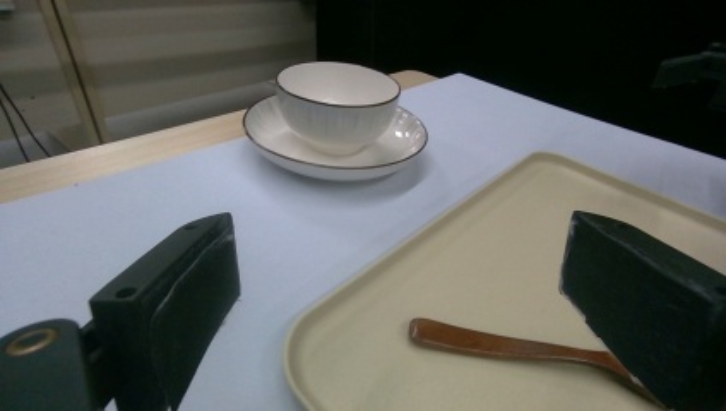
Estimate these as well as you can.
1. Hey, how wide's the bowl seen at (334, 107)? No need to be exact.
10 cm
